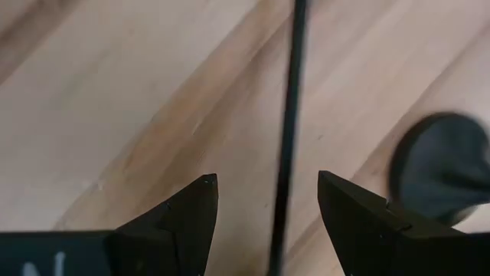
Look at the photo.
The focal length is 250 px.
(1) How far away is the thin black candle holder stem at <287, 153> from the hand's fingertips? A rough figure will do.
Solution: Distance is 2 centimeters.
